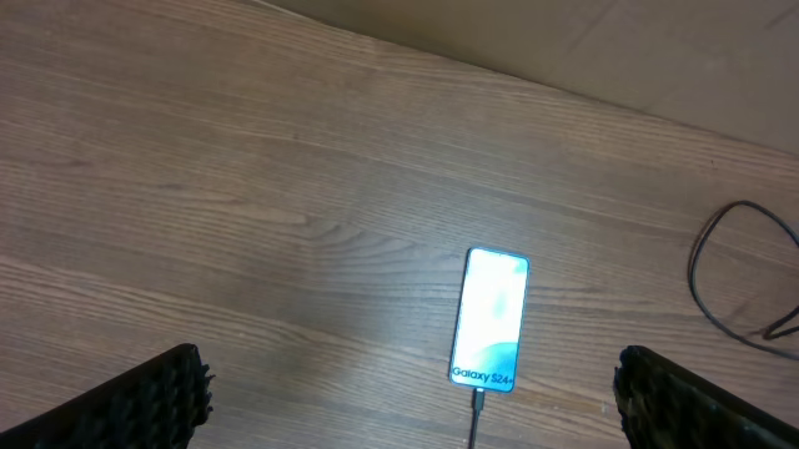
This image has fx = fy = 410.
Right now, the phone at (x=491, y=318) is 40.1 cm from the gripper tips.
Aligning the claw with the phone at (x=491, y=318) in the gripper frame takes 10.6 cm right and 23.5 cm down.
